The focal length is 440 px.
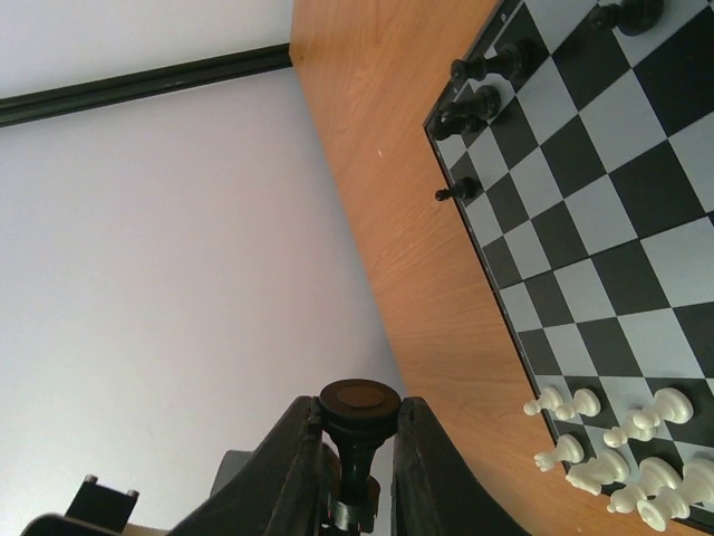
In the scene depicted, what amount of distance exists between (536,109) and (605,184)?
55mm

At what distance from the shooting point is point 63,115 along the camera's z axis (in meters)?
0.69

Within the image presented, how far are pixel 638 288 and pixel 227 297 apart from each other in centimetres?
59.7

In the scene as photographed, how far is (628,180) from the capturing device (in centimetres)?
18.7

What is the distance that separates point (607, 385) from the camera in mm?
237

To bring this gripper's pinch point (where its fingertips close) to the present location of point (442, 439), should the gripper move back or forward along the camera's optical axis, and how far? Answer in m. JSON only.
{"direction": "back", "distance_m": 0.025}

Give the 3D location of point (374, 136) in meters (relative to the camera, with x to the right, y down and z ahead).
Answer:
(0.020, -0.144, 0.488)

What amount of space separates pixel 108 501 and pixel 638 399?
24.7cm

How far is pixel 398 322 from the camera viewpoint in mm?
606

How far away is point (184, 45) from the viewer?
0.68 metres

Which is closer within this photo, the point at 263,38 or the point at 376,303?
the point at 376,303

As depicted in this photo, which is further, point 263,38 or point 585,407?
point 263,38

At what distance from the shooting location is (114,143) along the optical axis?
2.300 feet

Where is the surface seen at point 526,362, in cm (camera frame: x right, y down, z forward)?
(11.9, 6.8, 30.6)

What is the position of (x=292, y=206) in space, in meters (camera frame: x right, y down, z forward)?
(-0.107, -0.101, 0.738)

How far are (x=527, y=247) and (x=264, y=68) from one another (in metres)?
0.65

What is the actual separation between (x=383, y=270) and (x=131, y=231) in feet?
1.32

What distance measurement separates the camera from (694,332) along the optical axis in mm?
180

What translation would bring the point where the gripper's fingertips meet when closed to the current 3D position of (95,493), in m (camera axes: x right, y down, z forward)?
(-0.105, 0.057, 0.075)

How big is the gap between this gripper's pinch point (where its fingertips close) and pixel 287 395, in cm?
62.0

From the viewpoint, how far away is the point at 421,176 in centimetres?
40.8

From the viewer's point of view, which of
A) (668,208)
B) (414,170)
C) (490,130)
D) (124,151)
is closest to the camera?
(668,208)

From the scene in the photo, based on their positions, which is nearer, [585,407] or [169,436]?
[585,407]

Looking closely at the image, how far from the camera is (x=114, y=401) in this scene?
2.080 feet

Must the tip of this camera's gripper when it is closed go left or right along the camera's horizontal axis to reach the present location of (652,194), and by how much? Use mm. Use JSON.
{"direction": "right", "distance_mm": 121}

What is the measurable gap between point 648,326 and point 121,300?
67.6cm

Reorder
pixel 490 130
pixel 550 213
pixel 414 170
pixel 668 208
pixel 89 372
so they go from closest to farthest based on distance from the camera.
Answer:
1. pixel 668 208
2. pixel 550 213
3. pixel 490 130
4. pixel 414 170
5. pixel 89 372
